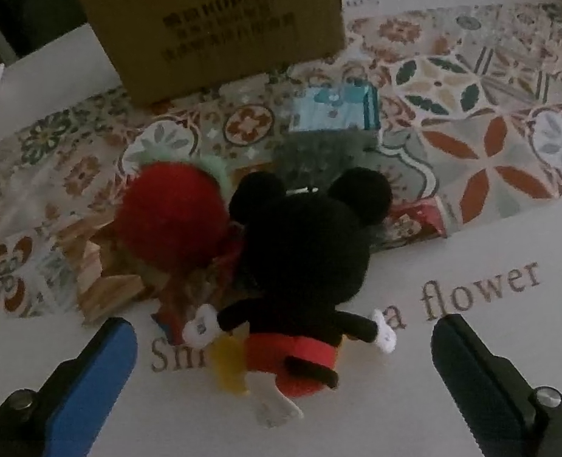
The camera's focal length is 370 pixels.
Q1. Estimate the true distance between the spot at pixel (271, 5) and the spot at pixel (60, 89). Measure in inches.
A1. Roughly 14.6 inches.

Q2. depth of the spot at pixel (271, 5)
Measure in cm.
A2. Looks like 29.8 centimeters.

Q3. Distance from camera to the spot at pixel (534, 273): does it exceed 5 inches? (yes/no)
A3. Yes

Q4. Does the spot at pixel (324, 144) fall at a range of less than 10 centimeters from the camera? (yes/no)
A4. No

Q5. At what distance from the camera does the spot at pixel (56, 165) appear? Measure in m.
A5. Approximately 0.376 meters.

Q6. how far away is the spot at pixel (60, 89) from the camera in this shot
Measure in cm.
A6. That's 47.0 centimeters.

